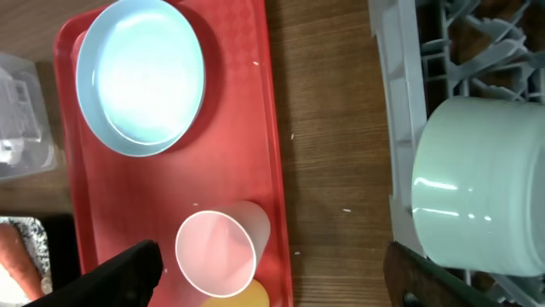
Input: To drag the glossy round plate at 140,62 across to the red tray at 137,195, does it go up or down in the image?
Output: down
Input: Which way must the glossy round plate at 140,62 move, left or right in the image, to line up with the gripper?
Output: right
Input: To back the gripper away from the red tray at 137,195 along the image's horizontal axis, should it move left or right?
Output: right
